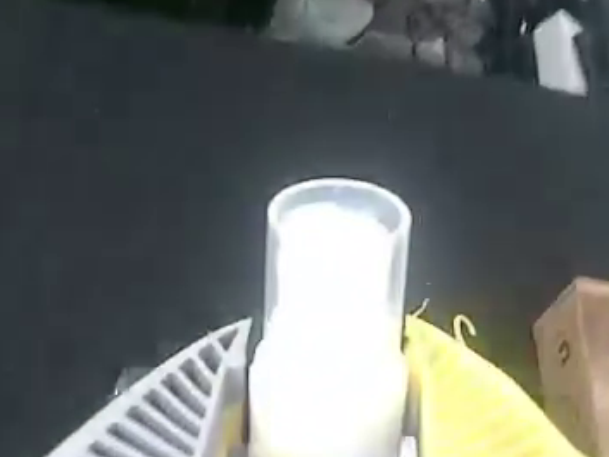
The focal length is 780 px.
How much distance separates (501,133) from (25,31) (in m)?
0.302

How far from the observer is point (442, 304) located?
43.4cm

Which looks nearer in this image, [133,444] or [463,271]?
[133,444]

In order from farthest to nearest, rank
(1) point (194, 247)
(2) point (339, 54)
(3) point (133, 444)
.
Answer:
(2) point (339, 54), (1) point (194, 247), (3) point (133, 444)

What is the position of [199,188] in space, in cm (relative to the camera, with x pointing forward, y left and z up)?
(43.7, 5.8, 2.2)

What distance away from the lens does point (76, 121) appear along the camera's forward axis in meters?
0.445

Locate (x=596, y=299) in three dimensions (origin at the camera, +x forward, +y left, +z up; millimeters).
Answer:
(405, -153, -37)

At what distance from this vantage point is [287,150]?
0.463 m

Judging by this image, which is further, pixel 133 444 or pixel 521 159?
pixel 521 159

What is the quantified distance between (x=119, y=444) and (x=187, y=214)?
13.35 inches

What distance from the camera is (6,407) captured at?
357 mm

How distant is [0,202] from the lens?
0.411 meters

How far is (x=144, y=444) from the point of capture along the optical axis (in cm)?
9.3

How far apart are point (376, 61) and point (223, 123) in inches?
4.75

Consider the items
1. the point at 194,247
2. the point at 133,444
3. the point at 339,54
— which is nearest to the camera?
the point at 133,444

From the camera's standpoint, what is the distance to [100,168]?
432 mm

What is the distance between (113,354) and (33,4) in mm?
233

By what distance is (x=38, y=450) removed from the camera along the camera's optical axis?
0.351 meters

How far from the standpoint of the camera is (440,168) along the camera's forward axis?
1.585 ft

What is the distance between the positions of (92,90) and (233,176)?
0.097 meters

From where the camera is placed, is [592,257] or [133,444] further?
[592,257]

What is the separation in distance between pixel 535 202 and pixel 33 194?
0.293 metres

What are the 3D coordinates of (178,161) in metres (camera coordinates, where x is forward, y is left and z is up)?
(0.444, 0.070, 0.038)
